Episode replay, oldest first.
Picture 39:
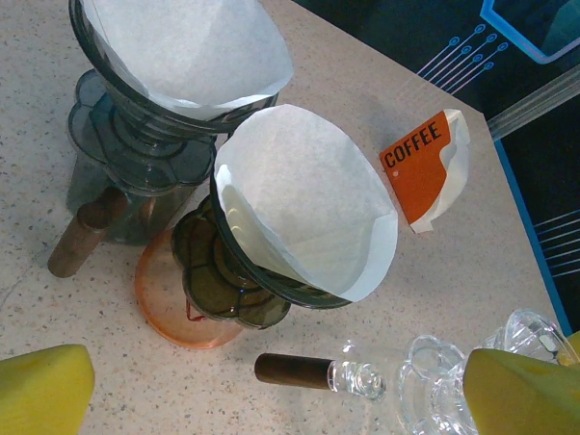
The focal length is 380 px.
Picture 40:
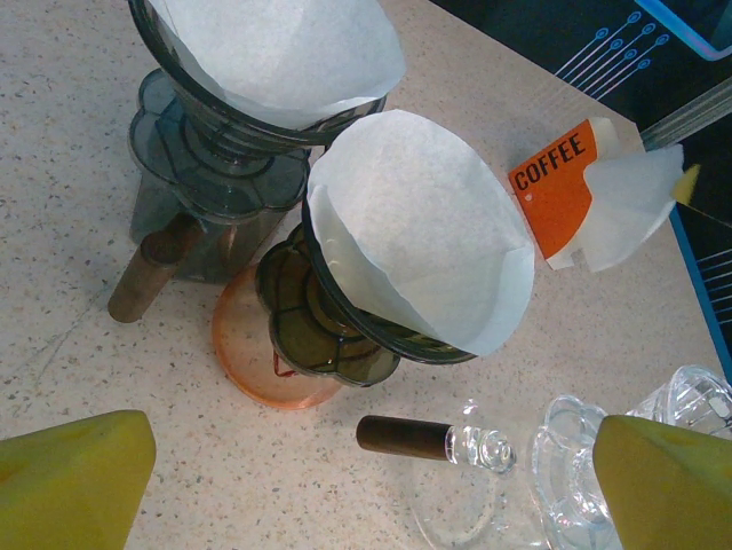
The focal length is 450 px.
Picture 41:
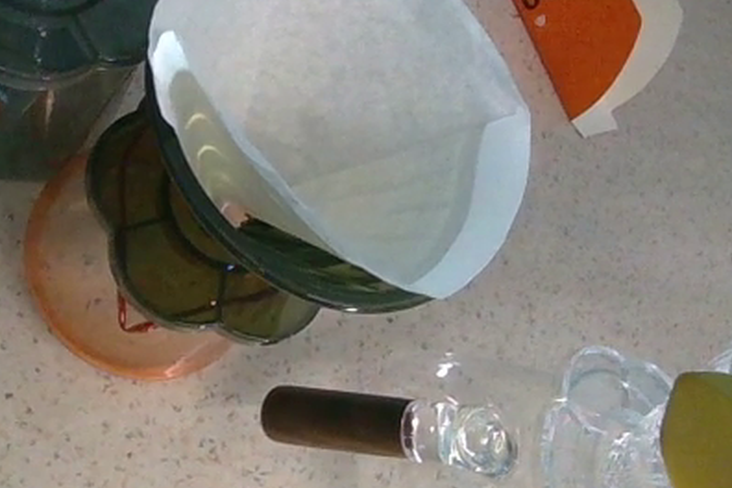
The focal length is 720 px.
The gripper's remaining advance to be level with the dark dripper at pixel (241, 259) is 6cm.
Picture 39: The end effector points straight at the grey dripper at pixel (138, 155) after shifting 9cm left and 1cm up.
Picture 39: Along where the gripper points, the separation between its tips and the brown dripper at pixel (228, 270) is 13cm.
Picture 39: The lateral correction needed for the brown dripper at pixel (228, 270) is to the left.
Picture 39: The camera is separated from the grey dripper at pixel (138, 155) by 23cm.
